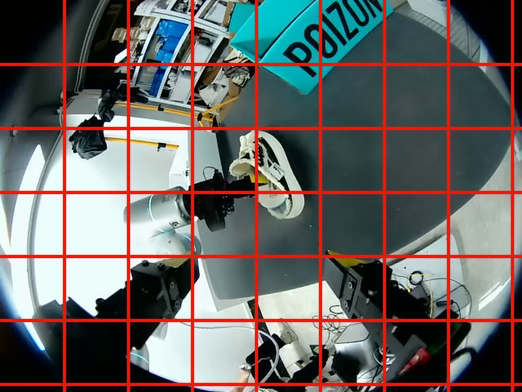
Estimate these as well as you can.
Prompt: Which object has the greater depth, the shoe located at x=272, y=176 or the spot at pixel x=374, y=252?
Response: The shoe located at x=272, y=176.

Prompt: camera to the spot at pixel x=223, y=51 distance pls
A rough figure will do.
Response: Approx. 69 inches.

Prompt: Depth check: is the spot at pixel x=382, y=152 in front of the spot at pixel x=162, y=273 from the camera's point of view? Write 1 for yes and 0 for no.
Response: 0

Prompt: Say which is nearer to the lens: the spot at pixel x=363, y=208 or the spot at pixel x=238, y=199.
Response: The spot at pixel x=363, y=208.

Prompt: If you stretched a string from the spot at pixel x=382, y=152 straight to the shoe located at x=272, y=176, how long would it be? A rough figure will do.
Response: Approx. 9 inches.

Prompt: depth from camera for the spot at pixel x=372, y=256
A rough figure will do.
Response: Approx. 10 inches.

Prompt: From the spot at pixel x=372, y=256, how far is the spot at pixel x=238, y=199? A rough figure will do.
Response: Approx. 17 inches.

